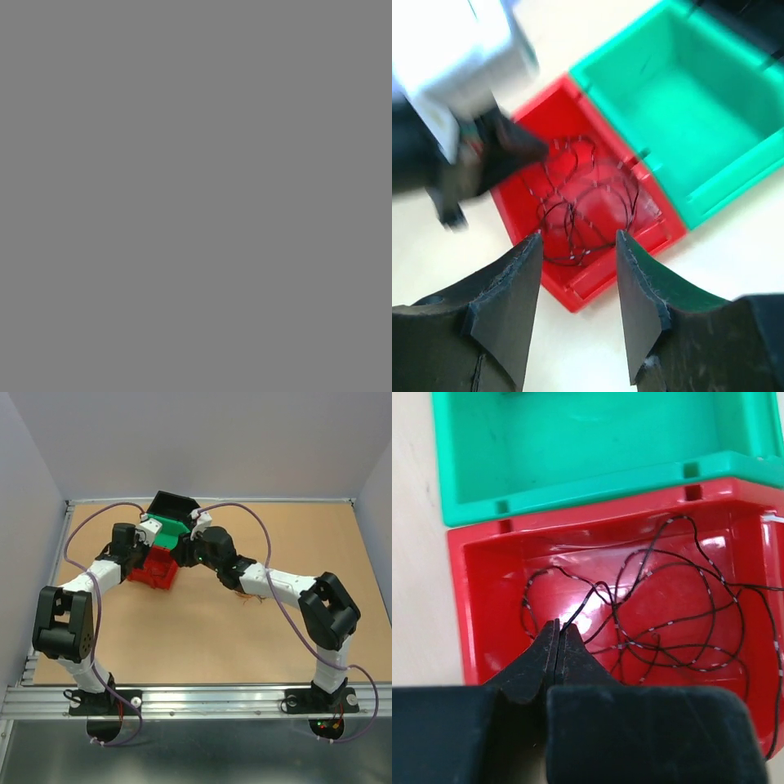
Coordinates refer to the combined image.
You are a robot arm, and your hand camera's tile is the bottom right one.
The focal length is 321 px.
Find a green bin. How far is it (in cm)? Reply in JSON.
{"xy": [580, 441], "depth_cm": 22.7}
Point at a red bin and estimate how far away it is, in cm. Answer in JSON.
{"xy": [475, 604], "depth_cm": 16.8}
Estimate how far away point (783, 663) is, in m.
0.162
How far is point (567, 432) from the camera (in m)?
0.229
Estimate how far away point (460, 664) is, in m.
0.256
